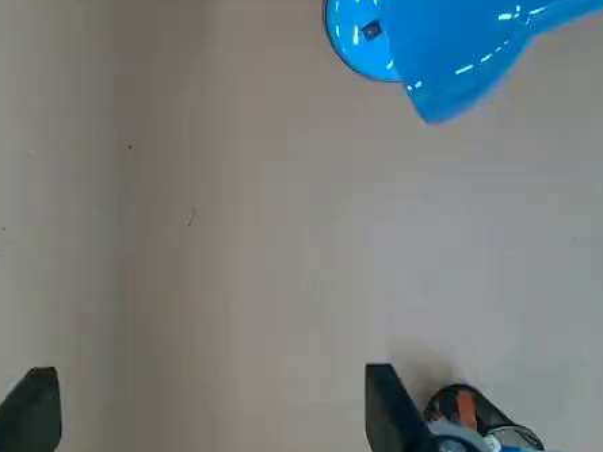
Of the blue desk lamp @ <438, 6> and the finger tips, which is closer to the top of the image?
The blue desk lamp @ <438, 6> is closer to the top edge than the finger tips.

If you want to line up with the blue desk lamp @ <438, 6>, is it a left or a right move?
It's right for the blue desk lamp @ <438, 6>.

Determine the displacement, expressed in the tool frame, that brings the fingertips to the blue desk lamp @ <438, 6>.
You'd move 9.9 cm to the right, 12.8 cm up and 10.7 cm forward.

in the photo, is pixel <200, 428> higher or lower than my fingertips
In the photo, pixel <200, 428> appears lower than the fingertips.

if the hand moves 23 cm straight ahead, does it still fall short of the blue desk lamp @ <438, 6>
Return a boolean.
false

